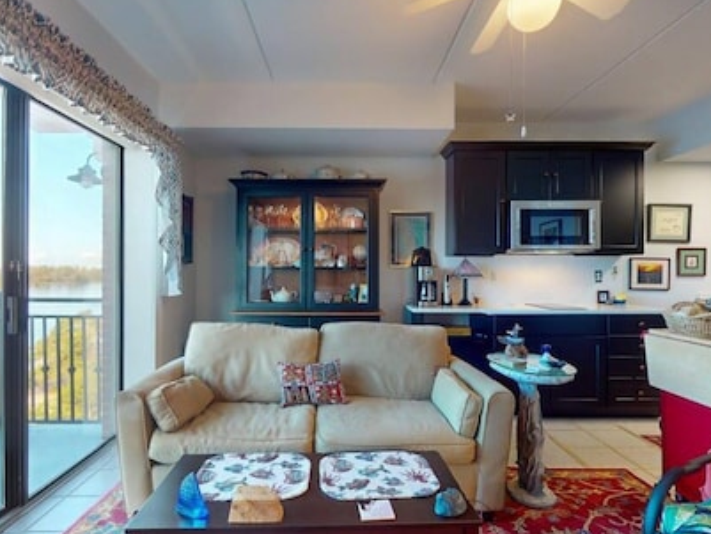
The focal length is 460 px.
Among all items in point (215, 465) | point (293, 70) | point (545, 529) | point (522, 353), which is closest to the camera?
point (215, 465)

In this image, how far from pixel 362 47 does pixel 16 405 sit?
2761 mm

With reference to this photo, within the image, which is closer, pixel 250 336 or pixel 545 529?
pixel 545 529

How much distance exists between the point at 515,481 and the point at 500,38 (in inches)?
101

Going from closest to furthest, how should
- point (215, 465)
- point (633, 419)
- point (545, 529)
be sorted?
point (215, 465), point (545, 529), point (633, 419)

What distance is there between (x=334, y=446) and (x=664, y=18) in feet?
9.29

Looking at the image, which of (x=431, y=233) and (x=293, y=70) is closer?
(x=293, y=70)

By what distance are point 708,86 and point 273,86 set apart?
10.6 feet

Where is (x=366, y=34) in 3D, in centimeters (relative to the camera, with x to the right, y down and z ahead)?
(6, -135, 267)

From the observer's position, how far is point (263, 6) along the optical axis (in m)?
2.38

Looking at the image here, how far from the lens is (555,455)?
123 inches

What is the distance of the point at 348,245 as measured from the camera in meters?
4.20

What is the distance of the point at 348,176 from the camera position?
427 cm

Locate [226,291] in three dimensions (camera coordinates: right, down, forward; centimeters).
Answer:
(-124, 24, 435)

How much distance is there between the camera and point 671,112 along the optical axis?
416cm

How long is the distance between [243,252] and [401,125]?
172 cm

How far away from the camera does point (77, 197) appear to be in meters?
3.14

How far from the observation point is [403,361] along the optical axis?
110 inches

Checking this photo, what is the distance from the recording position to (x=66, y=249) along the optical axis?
9.85ft

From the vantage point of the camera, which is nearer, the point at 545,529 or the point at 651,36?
the point at 545,529

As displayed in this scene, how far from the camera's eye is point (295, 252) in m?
4.12

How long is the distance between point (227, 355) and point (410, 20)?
2155 mm

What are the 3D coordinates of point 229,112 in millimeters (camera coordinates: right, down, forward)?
(-947, -1154, 3407)
